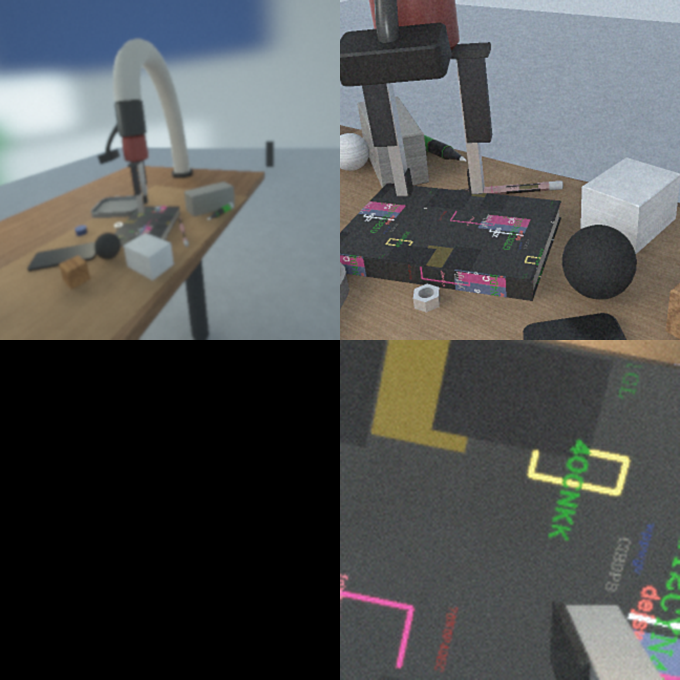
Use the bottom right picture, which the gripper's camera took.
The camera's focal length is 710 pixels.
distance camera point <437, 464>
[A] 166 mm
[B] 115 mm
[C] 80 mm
A
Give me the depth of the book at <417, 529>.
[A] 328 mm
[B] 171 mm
B
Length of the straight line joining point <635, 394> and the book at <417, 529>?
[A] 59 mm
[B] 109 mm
A
